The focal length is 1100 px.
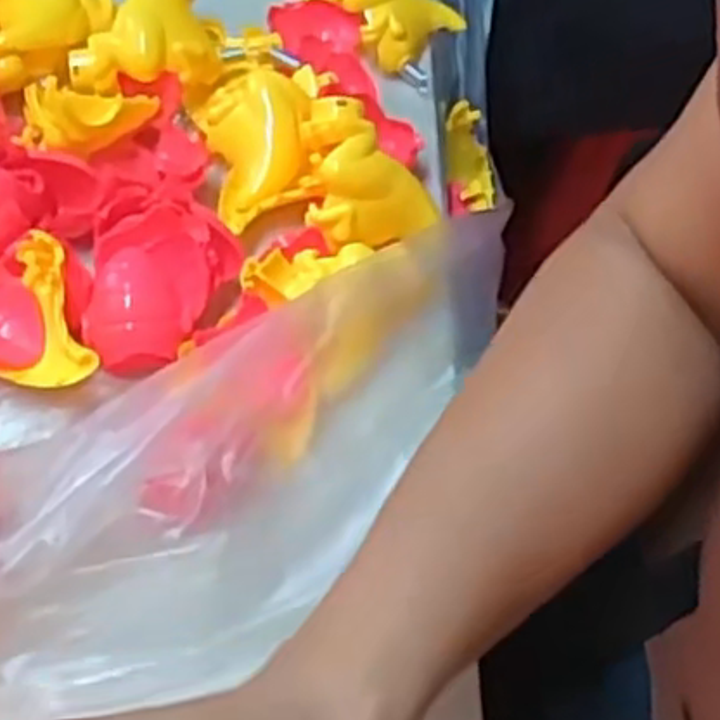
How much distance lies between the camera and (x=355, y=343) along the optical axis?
1.355 ft

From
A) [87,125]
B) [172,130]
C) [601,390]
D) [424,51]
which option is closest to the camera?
[601,390]

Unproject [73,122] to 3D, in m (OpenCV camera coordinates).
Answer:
(-0.111, -0.093, 0.417)

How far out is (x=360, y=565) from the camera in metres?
0.33

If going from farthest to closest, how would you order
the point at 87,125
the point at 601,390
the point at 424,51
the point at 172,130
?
the point at 424,51 > the point at 172,130 > the point at 87,125 > the point at 601,390

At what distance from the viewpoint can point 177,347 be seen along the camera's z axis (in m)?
0.41

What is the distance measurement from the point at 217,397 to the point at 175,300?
5.9 centimetres

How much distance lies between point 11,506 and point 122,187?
0.14 m

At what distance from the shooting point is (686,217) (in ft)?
1.14

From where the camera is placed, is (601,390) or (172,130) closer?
(601,390)

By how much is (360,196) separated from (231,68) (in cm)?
11.1

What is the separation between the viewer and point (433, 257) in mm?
442

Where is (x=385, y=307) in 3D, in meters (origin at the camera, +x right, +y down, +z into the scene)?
(0.009, -0.021, 0.422)

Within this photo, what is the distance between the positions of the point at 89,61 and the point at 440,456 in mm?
258

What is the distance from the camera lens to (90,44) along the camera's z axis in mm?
482

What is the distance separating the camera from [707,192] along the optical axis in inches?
13.31

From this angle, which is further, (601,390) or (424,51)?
(424,51)

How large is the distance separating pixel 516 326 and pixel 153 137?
19.4 centimetres

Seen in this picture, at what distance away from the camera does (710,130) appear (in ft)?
1.09

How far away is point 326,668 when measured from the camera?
0.942 ft

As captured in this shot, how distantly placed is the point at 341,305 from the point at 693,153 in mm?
136

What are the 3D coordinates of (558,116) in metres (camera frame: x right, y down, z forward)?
(0.175, -0.217, 0.968)
